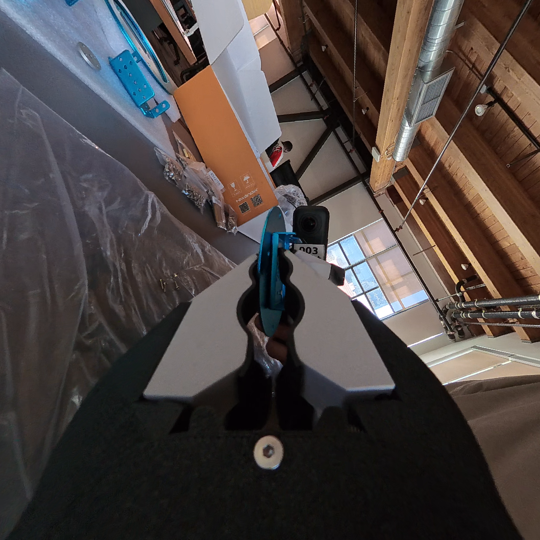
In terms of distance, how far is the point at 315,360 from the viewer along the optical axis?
0.235 feet

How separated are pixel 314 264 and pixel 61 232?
0.16 m

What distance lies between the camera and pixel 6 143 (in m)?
0.12

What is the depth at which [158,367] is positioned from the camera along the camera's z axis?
0.231 feet

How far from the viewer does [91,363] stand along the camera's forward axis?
0.11m

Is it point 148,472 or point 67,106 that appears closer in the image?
point 148,472

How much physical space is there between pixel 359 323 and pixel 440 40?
3709mm

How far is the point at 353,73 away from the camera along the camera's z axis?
15.013ft

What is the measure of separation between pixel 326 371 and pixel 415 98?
4.08m

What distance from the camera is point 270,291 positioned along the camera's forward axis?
0.14 metres

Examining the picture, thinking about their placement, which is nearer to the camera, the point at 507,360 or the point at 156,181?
the point at 156,181

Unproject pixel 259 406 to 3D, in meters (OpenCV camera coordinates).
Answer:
(-0.009, 0.127, 0.232)

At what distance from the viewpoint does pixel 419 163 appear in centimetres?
448.1

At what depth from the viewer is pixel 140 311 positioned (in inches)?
5.97

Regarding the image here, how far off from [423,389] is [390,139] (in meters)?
5.36

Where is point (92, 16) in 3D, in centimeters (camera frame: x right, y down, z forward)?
(-18.7, -26.9, 28.1)

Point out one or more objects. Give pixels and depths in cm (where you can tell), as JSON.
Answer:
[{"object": "large crumpled clear plastic bag", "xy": [55, 252]}, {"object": "blue metal disc", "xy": [270, 288], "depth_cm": 13.5}, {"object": "small blue bracket", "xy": [283, 239], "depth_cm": 14.5}, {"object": "large blue ring", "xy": [133, 34]}, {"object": "perforated blue bracket plate", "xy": [134, 83], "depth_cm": 27.3}, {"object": "grey table", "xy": [71, 112], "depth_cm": 18.1}]

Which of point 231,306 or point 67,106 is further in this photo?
point 67,106
